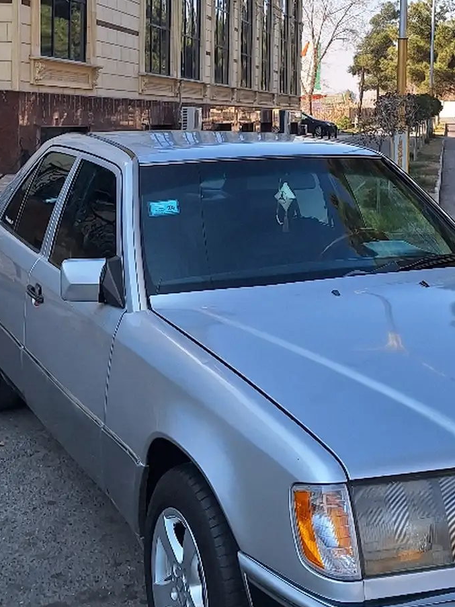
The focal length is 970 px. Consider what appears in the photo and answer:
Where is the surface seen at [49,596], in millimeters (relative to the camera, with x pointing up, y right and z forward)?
(-975, -597, 3562)

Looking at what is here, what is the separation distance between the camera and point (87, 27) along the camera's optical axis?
2556 cm

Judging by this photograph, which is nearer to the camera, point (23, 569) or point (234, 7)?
point (23, 569)

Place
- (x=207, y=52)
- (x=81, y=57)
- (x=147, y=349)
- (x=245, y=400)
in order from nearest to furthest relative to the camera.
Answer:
(x=245, y=400), (x=147, y=349), (x=81, y=57), (x=207, y=52)

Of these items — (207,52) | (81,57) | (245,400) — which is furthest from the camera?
(207,52)

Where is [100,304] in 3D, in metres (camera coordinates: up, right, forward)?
(0.00, -0.44, 3.50)

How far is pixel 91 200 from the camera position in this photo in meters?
3.92

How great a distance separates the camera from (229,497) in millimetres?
2553

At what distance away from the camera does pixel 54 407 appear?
13.1 ft

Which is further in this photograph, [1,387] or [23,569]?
[1,387]

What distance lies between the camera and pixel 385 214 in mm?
4040

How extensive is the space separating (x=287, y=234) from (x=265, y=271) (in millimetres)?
253

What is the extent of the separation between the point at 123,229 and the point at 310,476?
4.92 ft

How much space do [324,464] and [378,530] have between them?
0.64 ft

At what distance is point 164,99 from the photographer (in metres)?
33.2

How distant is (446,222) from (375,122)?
18.4m

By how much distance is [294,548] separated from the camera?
93.0 inches

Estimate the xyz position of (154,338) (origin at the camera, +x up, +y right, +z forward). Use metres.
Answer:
(-0.10, -0.22, 3.07)

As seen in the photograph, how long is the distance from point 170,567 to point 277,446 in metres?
0.72

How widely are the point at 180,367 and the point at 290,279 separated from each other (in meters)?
0.76

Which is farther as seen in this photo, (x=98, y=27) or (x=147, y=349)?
(x=98, y=27)

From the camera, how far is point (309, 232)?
3747 millimetres

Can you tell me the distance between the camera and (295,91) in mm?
59863
